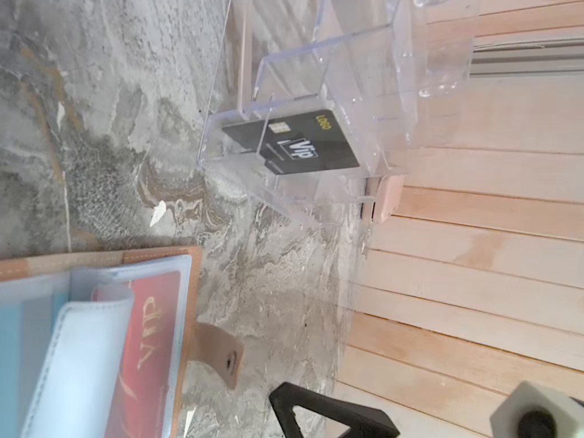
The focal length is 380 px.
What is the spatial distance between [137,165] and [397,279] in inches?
27.48

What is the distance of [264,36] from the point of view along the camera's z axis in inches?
9.02

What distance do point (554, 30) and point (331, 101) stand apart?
27.10 inches

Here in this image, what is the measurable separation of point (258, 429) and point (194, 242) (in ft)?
0.74

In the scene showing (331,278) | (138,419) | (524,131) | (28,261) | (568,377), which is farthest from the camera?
(524,131)

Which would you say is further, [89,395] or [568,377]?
[568,377]

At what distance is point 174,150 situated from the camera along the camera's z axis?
0.17 meters

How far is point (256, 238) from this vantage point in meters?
0.27

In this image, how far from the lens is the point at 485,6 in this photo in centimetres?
68.7

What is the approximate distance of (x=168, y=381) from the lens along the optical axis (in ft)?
0.60

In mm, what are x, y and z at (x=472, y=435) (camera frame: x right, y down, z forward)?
(291, 346, 719)

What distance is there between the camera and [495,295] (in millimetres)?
743

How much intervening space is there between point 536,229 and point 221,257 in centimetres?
66.6

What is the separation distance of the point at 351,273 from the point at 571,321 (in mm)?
348

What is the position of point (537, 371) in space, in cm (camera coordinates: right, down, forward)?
(37.1, 23.3, 71.4)

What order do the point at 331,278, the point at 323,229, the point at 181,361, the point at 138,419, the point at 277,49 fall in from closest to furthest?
the point at 138,419 < the point at 181,361 < the point at 277,49 < the point at 323,229 < the point at 331,278

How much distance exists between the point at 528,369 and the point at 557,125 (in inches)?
14.39

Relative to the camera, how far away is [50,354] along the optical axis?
9.8 centimetres

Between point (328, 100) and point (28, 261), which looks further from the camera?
point (328, 100)

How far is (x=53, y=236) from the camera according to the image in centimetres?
11.1

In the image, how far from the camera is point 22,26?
0.311 ft

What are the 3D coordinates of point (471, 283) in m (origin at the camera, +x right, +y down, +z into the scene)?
(0.290, 0.109, 0.755)

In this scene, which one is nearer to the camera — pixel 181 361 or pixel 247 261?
pixel 181 361
